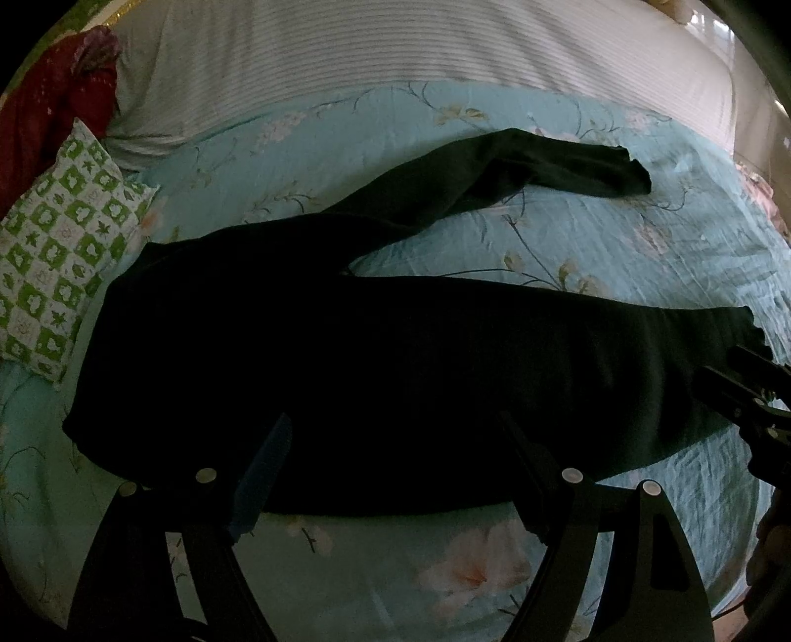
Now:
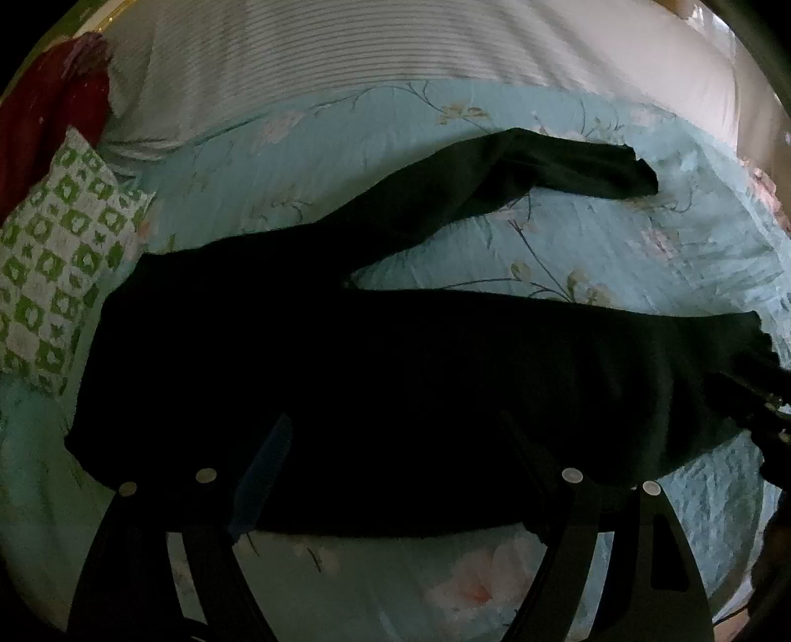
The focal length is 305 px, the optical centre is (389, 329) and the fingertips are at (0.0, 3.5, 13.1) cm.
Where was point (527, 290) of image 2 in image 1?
[519, 279]
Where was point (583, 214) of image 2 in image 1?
[576, 211]
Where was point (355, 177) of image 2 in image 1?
[354, 174]
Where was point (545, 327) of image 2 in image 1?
[536, 314]
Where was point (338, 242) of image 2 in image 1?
[338, 233]
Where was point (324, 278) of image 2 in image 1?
[323, 267]
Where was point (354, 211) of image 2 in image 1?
[353, 205]
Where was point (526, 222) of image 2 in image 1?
[520, 218]
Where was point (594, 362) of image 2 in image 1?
[585, 348]
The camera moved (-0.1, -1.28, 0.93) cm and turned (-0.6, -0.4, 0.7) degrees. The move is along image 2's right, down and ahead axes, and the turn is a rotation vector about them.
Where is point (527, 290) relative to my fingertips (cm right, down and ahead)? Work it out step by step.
Same point in image 1: (519, 279)
Lens distortion: small
Without the rotation = (519, 279) rotated by (0.6, 0.4, -0.7) degrees = (521, 274)
Disparity in y = 274 - 290 = -16 px
Pixels from centre = 274 - 329 = -55 px
Depth = (focal length * move down - pixels from centre * move ahead) / disparity = (305 * (-1.28) - (-55) * 0.93) / (-16) = (-390.4 - (-51.15)) / (-16) = -339.25 / (-16) = 21.2 cm
Right of the camera ~ 10.4 cm
Down from the camera ~ -3.0 cm
From the fingertips = (right, down, depth) - fingertips = (10.4, -3.0, 21.2) - (0.0, 3.5, 13.1) = (10.4, -6.5, 8.1) cm
Between the fingers? no
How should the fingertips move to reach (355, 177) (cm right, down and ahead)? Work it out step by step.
Same point in image 1: (354, 174)
Lens distortion: too large to triangulate
Depth ~ 29.8 cm
Right of the camera ~ -3.7 cm
Down from the camera ~ -16.4 cm
From the fingertips = (right, down, depth) - fingertips = (-3.7, -16.4, 29.8) - (0.0, 3.5, 13.1) = (-3.7, -19.9, 16.7) cm
Between the fingers? no
